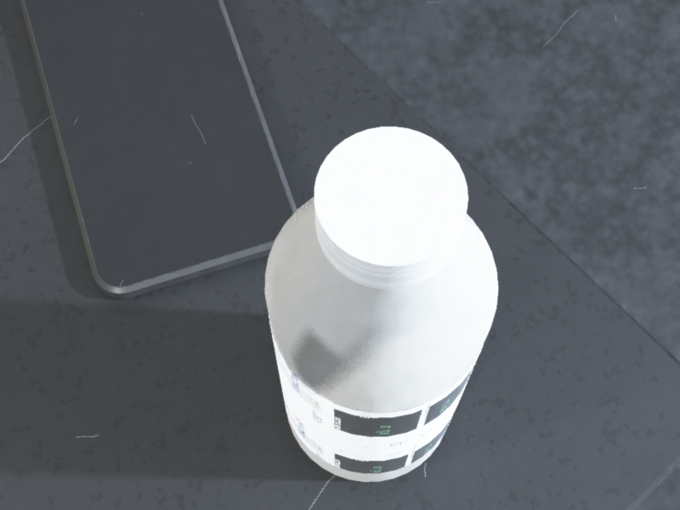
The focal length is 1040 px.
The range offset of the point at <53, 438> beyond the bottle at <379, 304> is 5.0 in.
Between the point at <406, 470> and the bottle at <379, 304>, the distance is 5.2 in.
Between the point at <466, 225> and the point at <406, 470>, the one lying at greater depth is the point at <406, 470>.
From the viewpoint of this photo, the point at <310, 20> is 16.0 in away.
